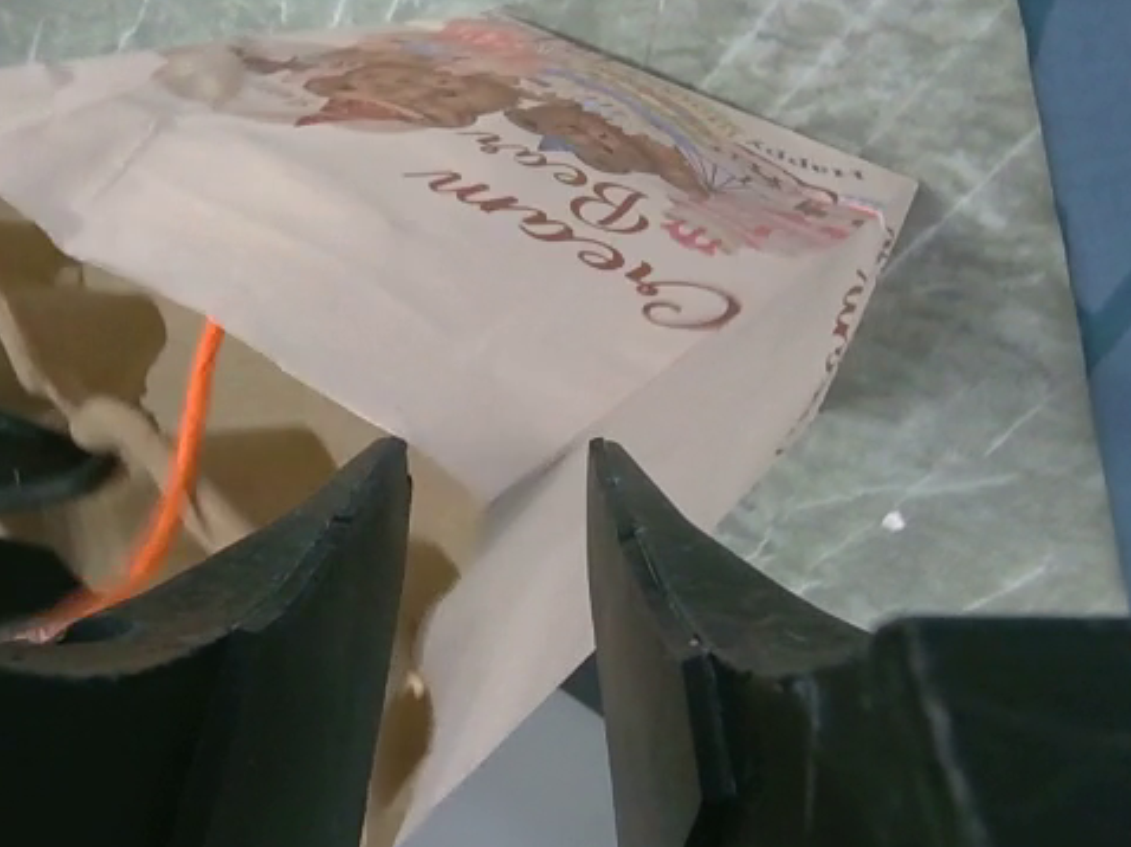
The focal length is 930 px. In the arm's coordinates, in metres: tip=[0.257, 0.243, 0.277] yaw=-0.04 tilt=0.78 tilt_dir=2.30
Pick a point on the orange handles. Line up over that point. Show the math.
Orange handles: pixel (188, 445)
Spot straight below the gripper: (493, 463)
Gap right in the image ≈ -0.074 m
Gap up in the image ≈ -0.015 m
Image right, in the arm's axes = (cos(yaw), sin(yaw)) = (cos(-0.04), sin(-0.04)) = (0.999, -0.040)
Image up, in the arm's axes = (-sin(yaw), cos(yaw)) = (0.040, 0.999)
Move = gap right × image right + gap up × image up = -0.074 × (0.999, -0.040) + (-0.015) × (0.040, 0.999) = (-0.075, -0.012) m
New position = tip + move = (0.257, 0.243) + (-0.075, -0.012) = (0.182, 0.231) m
Length of the move = √((-0.075)² + (-0.012)²) = 0.076 m
Lined up already (within 0.02 m)? 0.076 ≥ 0.02, so no
